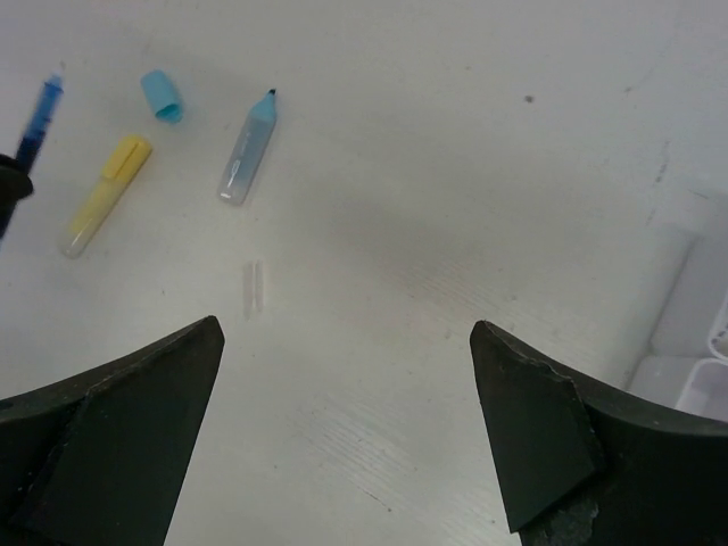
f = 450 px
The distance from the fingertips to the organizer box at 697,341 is 8.6 in.
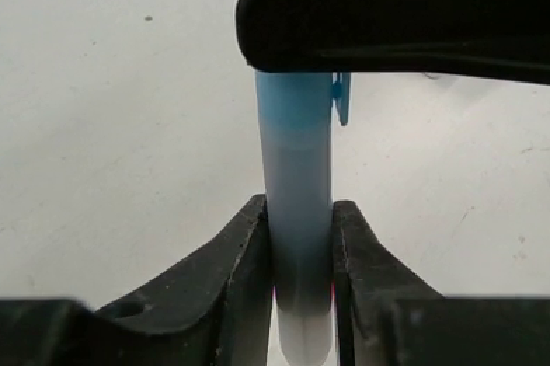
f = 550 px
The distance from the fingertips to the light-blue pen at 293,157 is 1.6 in.
